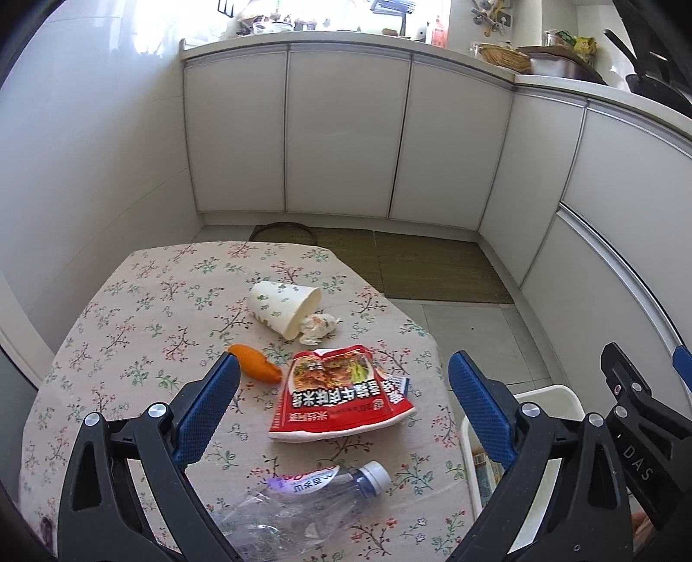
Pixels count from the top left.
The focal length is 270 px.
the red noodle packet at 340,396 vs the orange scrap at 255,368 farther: The orange scrap.
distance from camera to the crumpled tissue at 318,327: 32.6 cm.
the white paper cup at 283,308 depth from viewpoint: 32.3 cm.
